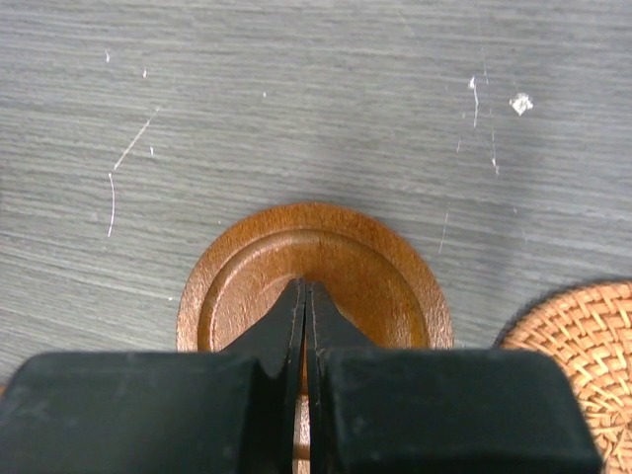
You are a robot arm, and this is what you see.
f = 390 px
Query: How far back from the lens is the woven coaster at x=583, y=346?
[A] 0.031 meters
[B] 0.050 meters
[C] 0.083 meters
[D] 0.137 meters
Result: D
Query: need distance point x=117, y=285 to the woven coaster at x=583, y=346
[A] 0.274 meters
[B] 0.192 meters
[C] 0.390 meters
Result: B
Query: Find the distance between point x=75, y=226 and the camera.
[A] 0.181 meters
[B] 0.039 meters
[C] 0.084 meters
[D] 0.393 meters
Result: A
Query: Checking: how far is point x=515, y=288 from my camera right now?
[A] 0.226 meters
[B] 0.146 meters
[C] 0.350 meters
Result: B
